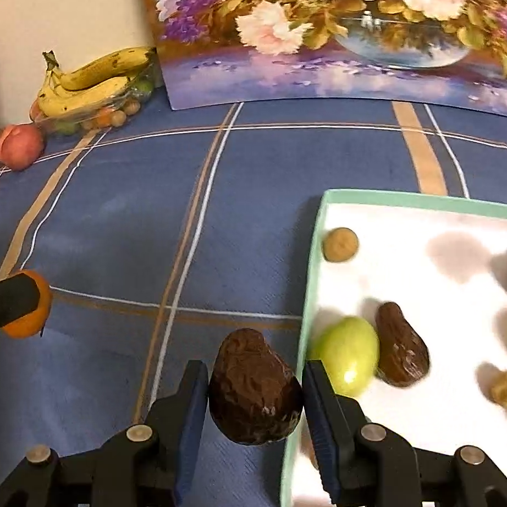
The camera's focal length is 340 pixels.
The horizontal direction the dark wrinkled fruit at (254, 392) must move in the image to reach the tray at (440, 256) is right.
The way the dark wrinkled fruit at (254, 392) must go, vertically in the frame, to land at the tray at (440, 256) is up.
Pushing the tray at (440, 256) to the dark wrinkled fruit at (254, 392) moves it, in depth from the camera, closer
